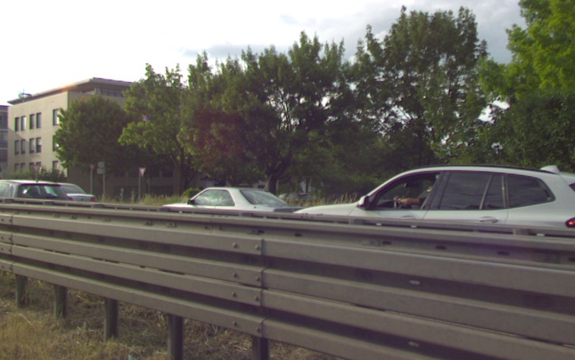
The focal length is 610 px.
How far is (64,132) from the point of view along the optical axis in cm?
7289

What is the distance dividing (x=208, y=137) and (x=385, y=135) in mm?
11788

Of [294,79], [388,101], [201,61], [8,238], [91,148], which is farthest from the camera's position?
[91,148]

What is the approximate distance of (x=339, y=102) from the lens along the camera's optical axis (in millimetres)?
34288

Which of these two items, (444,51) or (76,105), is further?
(76,105)

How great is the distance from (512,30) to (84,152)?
5651cm

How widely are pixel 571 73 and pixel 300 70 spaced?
16788 millimetres

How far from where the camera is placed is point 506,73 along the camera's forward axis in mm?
22659

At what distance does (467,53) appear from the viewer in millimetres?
34499

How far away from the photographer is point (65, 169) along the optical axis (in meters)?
74.2

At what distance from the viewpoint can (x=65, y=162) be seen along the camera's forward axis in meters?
72.0

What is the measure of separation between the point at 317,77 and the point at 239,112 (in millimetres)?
5249

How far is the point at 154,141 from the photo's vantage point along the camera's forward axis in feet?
156

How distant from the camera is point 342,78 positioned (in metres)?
38.4

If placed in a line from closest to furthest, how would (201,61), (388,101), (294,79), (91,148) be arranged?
(388,101) → (294,79) → (201,61) → (91,148)

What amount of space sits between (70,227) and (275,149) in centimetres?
2729

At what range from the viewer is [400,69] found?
107 feet

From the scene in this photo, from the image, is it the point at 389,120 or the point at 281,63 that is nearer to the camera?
the point at 389,120

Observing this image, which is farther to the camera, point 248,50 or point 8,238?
point 248,50

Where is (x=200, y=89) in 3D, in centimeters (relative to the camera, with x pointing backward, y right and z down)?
(-3835, -554, -561)

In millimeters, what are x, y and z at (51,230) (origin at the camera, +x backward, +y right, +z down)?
(-5990, -2349, 484)

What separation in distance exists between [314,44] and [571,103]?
19.3m

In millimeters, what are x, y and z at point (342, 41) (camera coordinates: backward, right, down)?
(-39118, 3543, -8699)
